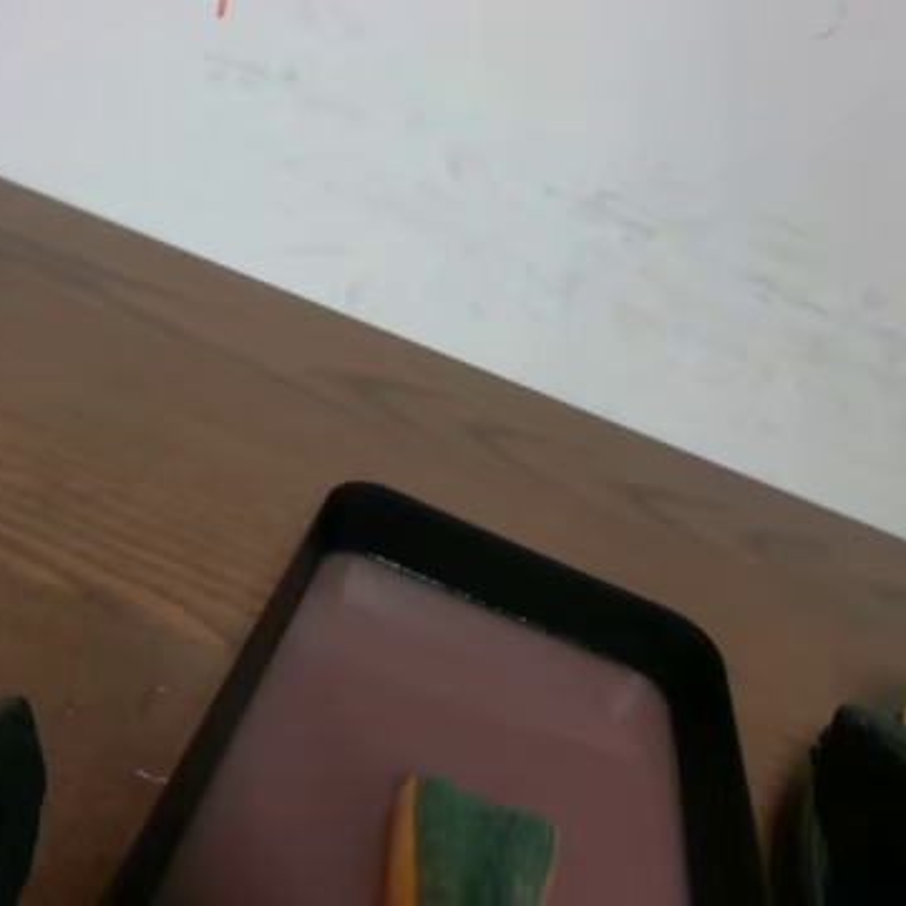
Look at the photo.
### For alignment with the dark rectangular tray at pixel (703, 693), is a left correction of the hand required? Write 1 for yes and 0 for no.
0

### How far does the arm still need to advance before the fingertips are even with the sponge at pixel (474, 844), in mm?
100 mm

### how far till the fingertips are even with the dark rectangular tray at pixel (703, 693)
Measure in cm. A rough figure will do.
20 cm

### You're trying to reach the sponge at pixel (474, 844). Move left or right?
Right

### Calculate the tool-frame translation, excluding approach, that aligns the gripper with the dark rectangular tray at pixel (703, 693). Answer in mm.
Right by 118 mm / down by 177 mm

